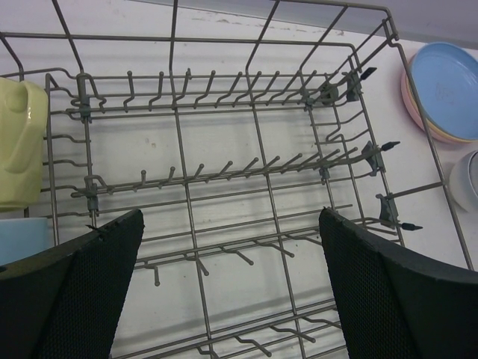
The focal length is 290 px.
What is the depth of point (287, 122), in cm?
47.0
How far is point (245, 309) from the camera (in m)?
0.376
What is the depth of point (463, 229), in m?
0.512
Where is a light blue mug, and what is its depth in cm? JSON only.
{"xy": [24, 235], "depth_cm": 25.7}
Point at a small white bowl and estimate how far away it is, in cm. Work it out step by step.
Location: (461, 179)
Edge pixels: (463, 157), (463, 208)
Size in the image = 208 - 157 = 51 px
Real size ~ 8.5 cm
Depth = focal length * real size / size in the image = 290 * 8.5 / 51 = 48.3 cm
